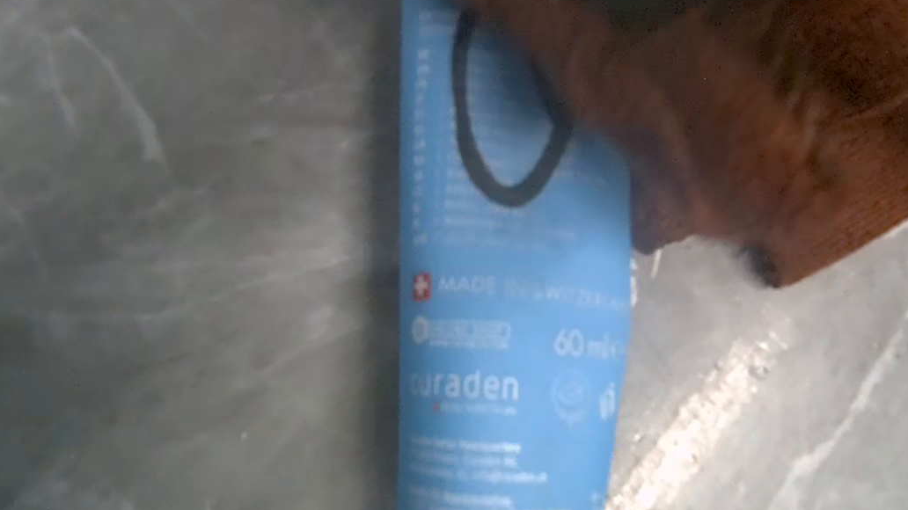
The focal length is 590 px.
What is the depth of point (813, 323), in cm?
11.3
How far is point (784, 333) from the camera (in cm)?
11.2
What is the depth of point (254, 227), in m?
0.099
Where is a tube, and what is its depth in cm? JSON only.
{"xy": [516, 188], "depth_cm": 8.5}
